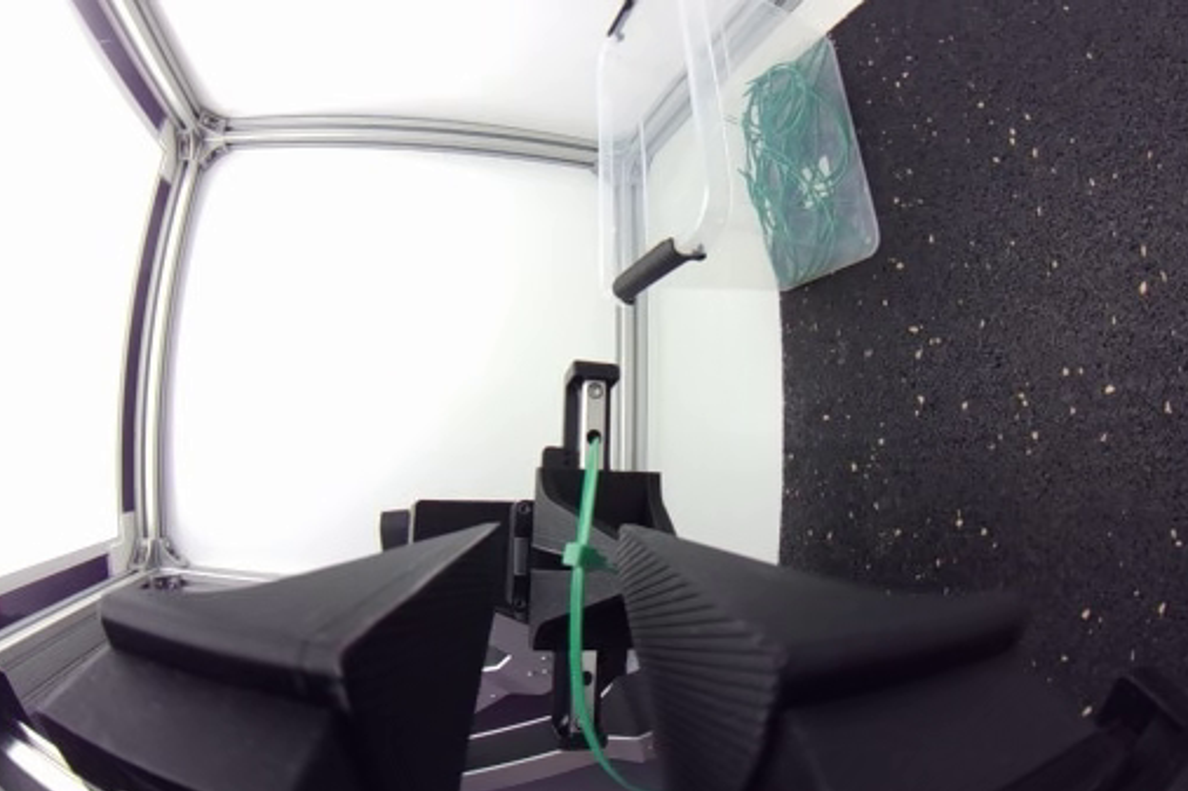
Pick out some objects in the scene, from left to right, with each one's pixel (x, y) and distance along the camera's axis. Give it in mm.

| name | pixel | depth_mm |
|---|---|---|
| black handle | [663, 259] | 329 |
| clear plastic container | [726, 134] | 280 |

